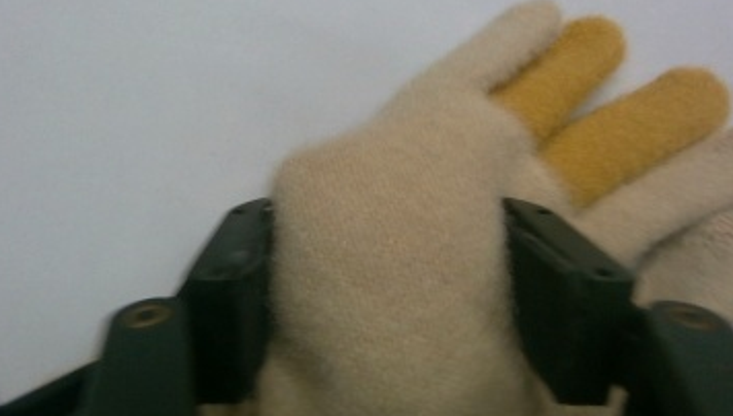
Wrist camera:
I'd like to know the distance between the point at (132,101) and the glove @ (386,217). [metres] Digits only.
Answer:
0.101
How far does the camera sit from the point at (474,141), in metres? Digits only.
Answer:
0.098
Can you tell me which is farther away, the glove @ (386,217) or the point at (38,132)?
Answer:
point at (38,132)
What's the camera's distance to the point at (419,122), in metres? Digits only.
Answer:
0.099
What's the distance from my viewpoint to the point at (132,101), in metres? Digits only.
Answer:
0.139
